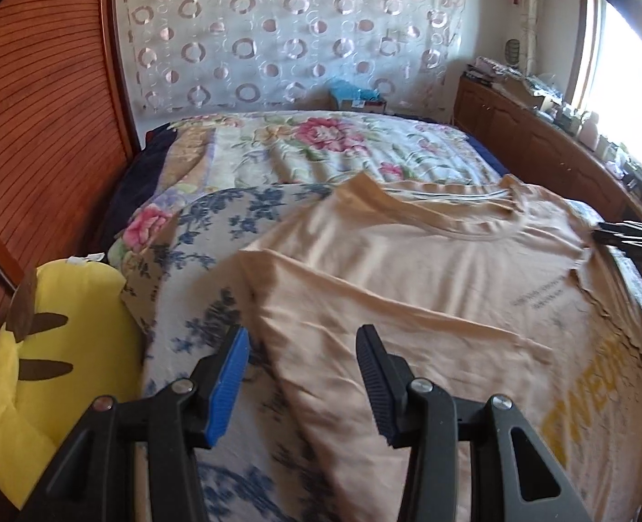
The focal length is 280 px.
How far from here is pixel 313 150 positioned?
89.2cm

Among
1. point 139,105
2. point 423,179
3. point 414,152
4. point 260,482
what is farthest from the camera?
point 139,105

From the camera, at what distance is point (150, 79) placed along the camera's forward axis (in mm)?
1297

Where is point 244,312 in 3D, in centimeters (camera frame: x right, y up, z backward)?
(-4.9, -3.3, -17.3)

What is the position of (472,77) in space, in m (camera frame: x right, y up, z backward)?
(1.164, 1.361, -1.552)

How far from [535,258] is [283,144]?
85.9cm

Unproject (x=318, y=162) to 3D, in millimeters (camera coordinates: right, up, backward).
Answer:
(-4, 305, -837)

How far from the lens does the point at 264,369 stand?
150 millimetres

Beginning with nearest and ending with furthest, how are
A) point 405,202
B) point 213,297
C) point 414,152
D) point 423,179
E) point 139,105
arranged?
point 213,297 < point 405,202 < point 423,179 < point 414,152 < point 139,105

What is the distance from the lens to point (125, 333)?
0.277 metres

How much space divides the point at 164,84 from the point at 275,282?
1.945m

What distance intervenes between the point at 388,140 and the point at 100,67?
3.567 ft

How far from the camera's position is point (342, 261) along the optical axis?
7.80 inches

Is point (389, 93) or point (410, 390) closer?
point (410, 390)

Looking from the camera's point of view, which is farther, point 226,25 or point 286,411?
point 226,25

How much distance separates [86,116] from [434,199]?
2.930ft

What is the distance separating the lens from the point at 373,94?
1.608 m

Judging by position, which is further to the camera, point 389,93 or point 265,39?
point 389,93

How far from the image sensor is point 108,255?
425 mm

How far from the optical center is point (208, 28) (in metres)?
1.163

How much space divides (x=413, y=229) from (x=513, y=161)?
5.730 ft

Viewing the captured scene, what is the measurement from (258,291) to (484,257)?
0.191m

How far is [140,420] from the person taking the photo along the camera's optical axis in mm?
59
